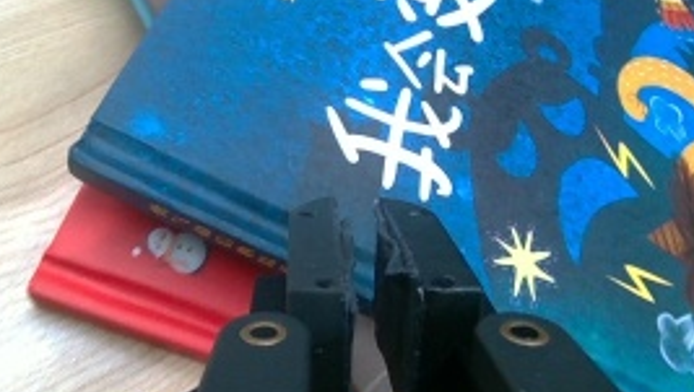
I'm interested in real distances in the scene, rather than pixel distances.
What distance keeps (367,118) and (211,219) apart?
4.5 cm

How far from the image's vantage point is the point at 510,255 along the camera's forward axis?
5.16 inches

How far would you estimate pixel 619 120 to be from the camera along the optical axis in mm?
178

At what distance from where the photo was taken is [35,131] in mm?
135

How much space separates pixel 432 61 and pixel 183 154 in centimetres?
7.7

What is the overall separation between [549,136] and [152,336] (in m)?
0.12

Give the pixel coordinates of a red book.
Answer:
(128, 271)

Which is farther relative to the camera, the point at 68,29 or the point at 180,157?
the point at 68,29

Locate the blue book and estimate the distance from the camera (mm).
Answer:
(531, 84), 169 mm

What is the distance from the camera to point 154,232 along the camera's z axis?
12.5cm

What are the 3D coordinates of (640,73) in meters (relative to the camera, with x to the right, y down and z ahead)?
(0.094, -0.039, 0.192)

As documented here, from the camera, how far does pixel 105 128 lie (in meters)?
0.10

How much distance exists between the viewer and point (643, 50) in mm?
198

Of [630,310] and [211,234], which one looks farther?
[630,310]

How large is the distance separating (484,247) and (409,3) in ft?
0.24

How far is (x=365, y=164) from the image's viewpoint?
0.12 meters

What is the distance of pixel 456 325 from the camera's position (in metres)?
0.07

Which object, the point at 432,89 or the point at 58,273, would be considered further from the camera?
the point at 432,89

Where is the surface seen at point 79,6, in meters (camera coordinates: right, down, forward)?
(-0.075, -0.053, 0.155)
